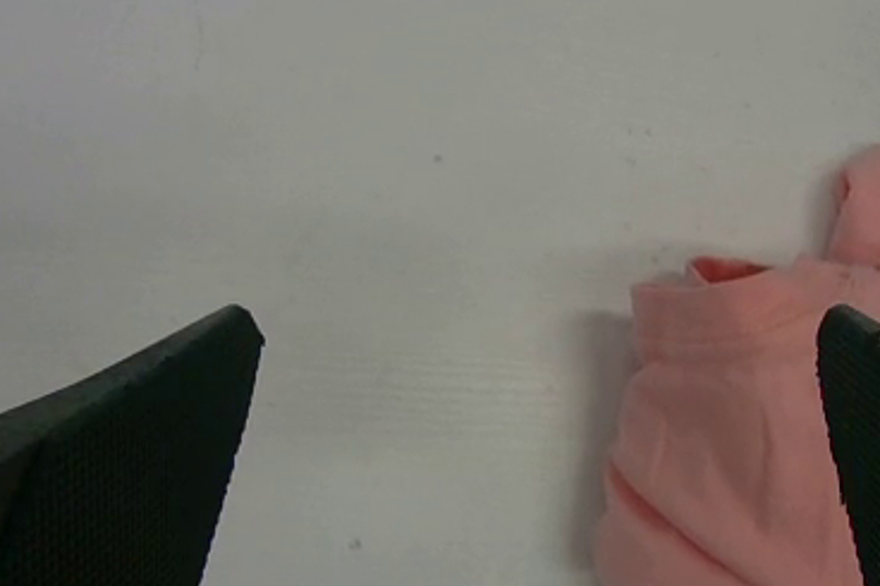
distance left right from fingers to the salmon-pink soft cloth t-shirt at pixel <723, 544>? Reply in plain English. -> About 5.6 cm to the right, I think.
Tell me how far into the scene the salmon-pink soft cloth t-shirt at pixel <723, 544> sits, measured from the camera. Reply in plain English. -> 30.0 cm, roughly.
